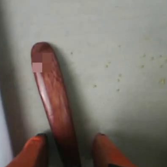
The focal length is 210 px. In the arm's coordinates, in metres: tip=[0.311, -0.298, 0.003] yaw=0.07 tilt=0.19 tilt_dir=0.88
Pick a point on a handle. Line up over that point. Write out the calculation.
Handle: pixel (51, 85)
Where the gripper would land: (72, 148)
Gap right in the image ~ -0.012 m
Gap up in the image ~ 0.038 m
Image right, in the arm's axes = (cos(yaw), sin(yaw)) = (cos(0.07), sin(0.07)) = (0.998, 0.070)
Image up, in the arm's axes = (-sin(yaw), cos(yaw)) = (-0.070, 0.998)
Move = gap right * image right + gap up * image up = -0.012 * (0.998, 0.070) + 0.038 * (-0.070, 0.998) = (-0.015, 0.037) m
New position = tip + move = (0.311, -0.298) + (-0.015, 0.037) = (0.296, -0.261) m
Length of the move = sqrt((-0.015)**2 + 0.037**2) = 0.040 m
Already lined up (within 0.02 m)? 0.040 >= 0.02, so no
